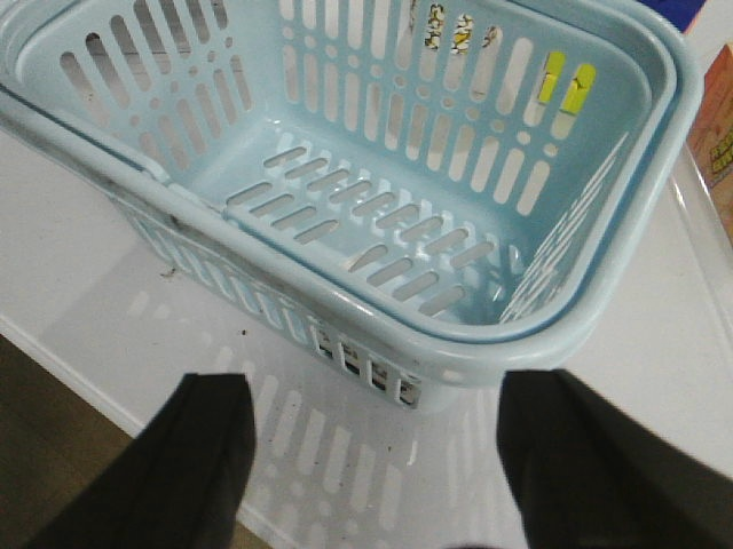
> How far away from the viewer does point (401, 103) sit? In millimeters, please.
416 mm
> Does point (136, 20) sit beyond the 730 mm mark from the camera? True or false?
False
> Less than 200 mm from the camera: is that where point (324, 423) is? True or false?
False
